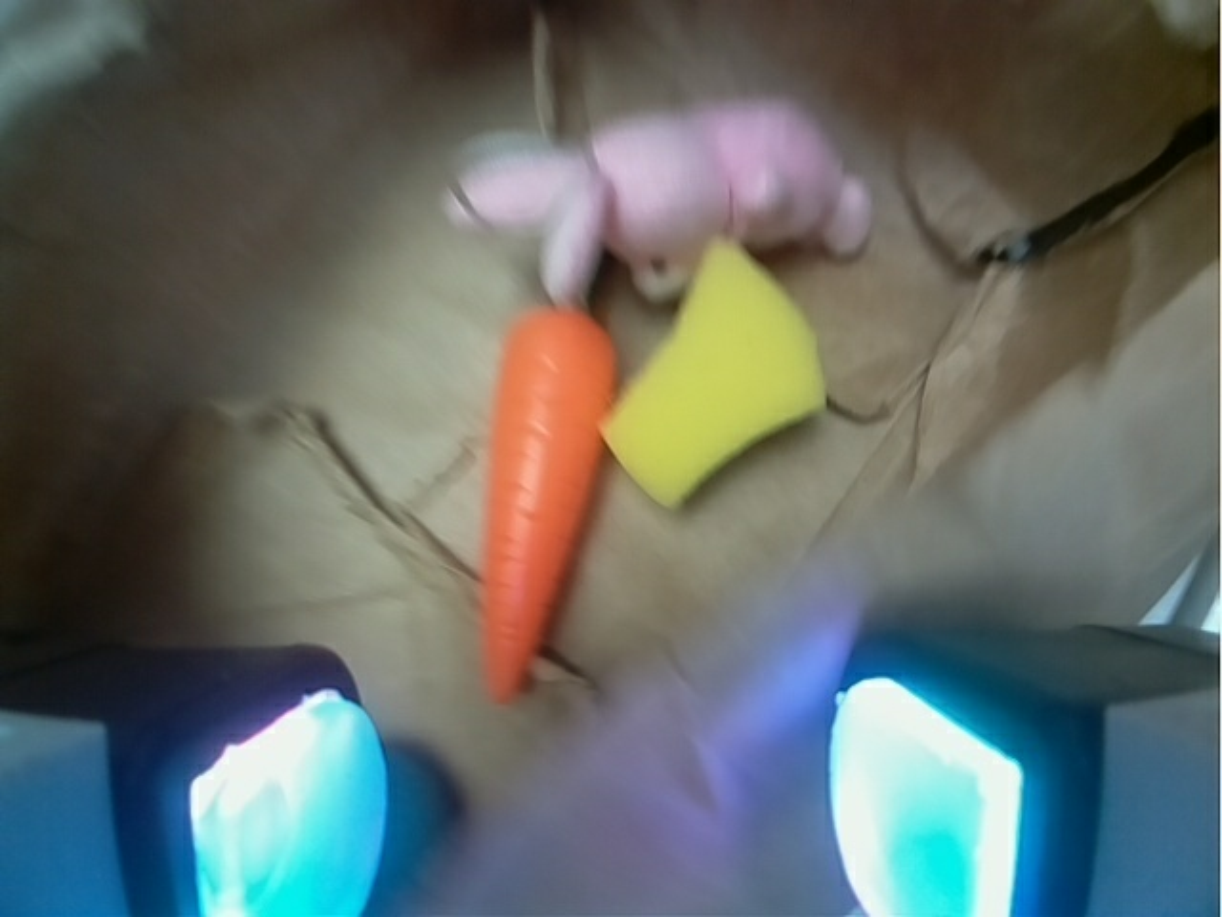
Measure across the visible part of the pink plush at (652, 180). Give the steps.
Real size ≈ 4.0 cm
Opposite edges: (638, 117), (679, 292)
Size in the image = √((679 − 638)² + (292 − 117)²) = 180 px
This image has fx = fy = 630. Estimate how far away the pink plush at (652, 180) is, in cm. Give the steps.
Distance from the camera = focal length × real size / size in the image = 630 × 4.0 / 180 = 14.0 cm
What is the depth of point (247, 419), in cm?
17.1
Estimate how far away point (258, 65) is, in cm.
14.9
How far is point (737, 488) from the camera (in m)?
0.172
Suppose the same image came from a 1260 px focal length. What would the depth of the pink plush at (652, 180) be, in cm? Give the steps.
Distance from the camera = focal length × real size / size in the image = 1260 × 4.0 / 180 = 28.0 cm
